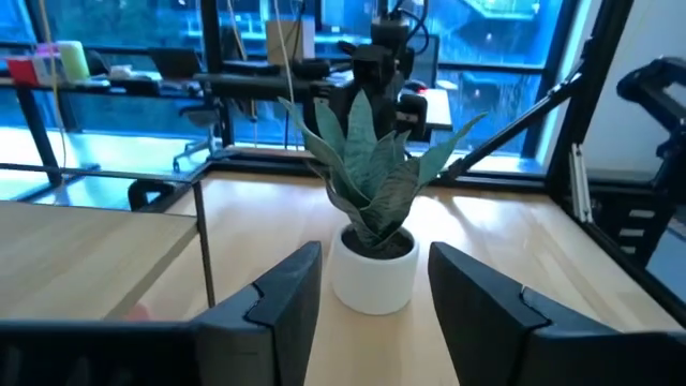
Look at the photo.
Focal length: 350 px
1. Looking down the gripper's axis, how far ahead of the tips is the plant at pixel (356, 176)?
Looks like 25 centimeters.
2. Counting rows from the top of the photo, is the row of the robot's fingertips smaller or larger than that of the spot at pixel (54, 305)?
The row number is smaller for the robot's fingertips.
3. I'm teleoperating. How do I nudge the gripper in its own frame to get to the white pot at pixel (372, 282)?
Move the gripper 2 centimeters to the right, 16 centimeters down and 23 centimeters forward.
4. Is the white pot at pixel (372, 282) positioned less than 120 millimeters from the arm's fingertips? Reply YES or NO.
NO
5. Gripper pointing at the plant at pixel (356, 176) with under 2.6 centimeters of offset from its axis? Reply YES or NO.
NO
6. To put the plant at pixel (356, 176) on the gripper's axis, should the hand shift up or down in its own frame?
To aim directly at the plant at pixel (356, 176), the end effector must shift, in its own frame, down.
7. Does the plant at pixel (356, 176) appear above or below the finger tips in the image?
The plant at pixel (356, 176) appears above the finger tips in the image.
